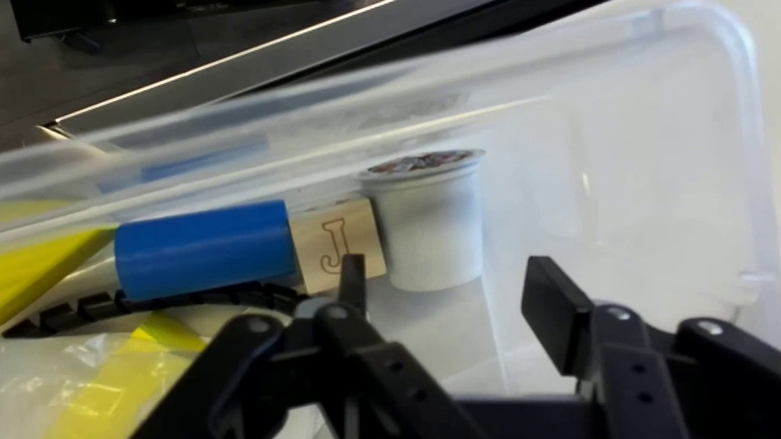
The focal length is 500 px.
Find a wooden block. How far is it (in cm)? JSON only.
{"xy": [315, 225], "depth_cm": 18.8}
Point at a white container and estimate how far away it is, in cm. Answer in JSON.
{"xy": [431, 225], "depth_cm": 20.1}
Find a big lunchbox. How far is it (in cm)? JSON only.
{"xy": [670, 142], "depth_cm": 24.0}
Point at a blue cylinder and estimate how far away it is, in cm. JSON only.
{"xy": [208, 249], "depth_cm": 18.6}
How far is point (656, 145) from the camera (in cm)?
23.9
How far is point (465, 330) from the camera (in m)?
0.235
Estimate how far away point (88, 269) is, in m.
0.200
